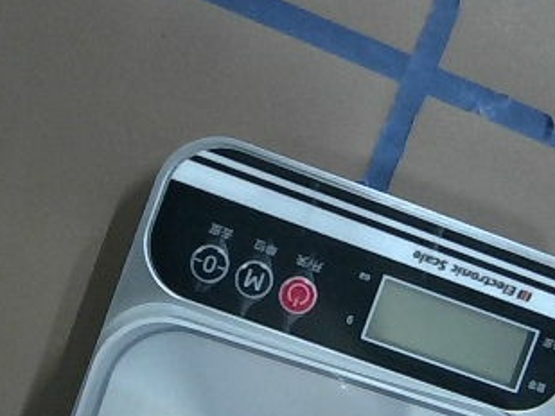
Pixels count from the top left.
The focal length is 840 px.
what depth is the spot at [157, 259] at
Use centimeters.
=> 25 centimetres, roughly.
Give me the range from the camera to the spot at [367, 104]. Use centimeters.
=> I'd say 28 centimetres.
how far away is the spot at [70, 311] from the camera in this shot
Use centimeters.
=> Roughly 27 centimetres.
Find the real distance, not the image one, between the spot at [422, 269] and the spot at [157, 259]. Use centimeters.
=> Best guess: 8 centimetres.
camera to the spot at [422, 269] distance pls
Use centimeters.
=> Maybe 27 centimetres.
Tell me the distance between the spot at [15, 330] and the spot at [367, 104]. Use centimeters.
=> Somewhere around 14 centimetres.
